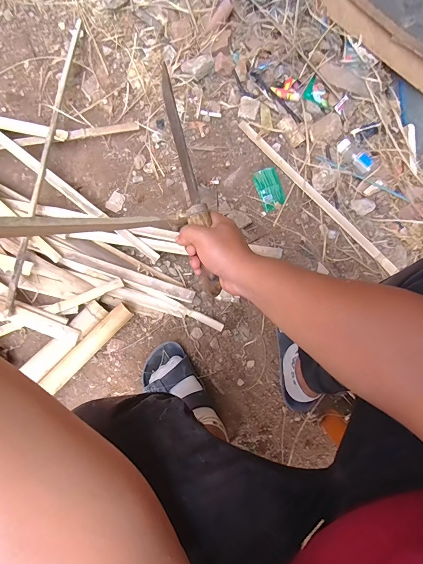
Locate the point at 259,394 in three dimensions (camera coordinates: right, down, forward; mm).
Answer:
(102, 240, 700)

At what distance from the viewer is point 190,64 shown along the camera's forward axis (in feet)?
2.63

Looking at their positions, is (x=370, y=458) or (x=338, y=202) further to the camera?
(x=338, y=202)

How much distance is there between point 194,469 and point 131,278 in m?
0.46

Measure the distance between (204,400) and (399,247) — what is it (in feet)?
1.82

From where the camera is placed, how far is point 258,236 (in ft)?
2.48

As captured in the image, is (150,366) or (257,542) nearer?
(257,542)

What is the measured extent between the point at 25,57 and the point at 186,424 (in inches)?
38.96

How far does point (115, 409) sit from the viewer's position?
29.4 centimetres

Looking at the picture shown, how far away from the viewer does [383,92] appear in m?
0.77

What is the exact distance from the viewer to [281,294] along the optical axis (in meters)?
0.35

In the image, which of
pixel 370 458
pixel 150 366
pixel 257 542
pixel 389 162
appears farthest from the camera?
pixel 389 162

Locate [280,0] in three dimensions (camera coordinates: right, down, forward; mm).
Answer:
(175, -718, 838)

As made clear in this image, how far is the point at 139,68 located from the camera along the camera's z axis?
0.82 m

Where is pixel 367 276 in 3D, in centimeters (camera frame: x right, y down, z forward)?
(35.8, -1.2, 75.5)

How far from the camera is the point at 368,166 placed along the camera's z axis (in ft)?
2.44

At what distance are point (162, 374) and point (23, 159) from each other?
0.56 meters

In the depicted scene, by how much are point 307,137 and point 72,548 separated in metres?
0.84

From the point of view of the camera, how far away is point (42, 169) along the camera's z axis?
709 millimetres

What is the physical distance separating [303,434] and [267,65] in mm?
868

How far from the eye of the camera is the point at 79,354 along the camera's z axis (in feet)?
2.14

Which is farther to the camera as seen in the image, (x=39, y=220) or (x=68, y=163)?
(x=68, y=163)

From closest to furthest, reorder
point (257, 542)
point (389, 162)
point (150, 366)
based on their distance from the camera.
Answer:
1. point (257, 542)
2. point (150, 366)
3. point (389, 162)
